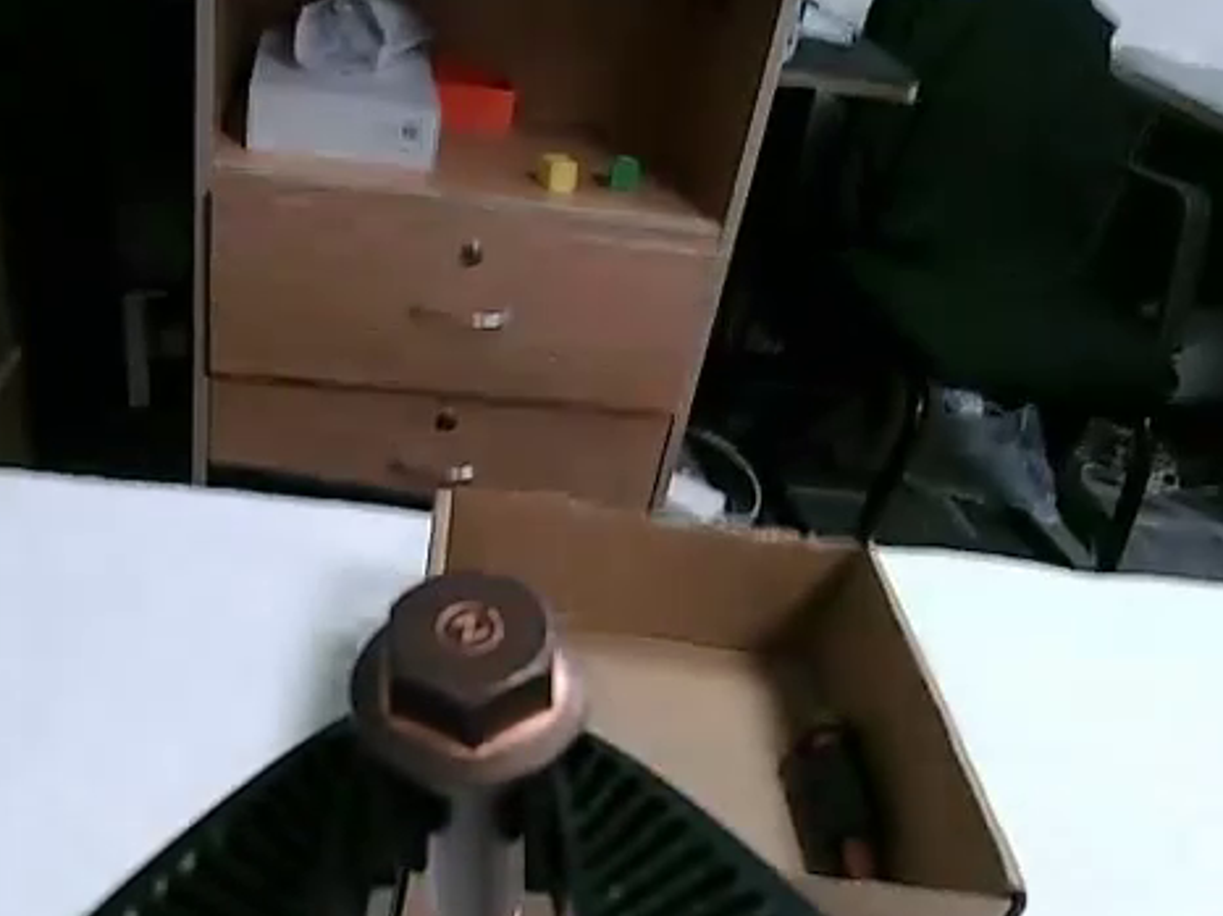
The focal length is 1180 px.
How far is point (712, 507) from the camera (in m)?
1.958
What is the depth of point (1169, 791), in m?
0.425
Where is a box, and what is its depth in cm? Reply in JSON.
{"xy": [376, 119], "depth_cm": 130.4}
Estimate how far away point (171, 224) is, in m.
1.675
